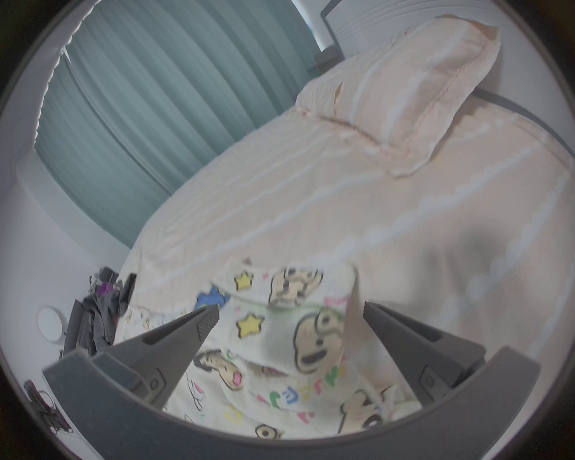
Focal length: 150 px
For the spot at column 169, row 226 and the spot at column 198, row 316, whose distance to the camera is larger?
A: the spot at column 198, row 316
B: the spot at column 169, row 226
B: the spot at column 169, row 226
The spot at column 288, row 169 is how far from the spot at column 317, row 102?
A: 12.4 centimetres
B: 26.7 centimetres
B: 26.7 centimetres
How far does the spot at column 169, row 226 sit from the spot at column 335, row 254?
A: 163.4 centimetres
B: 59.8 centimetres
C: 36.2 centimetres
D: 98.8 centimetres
B: 59.8 centimetres
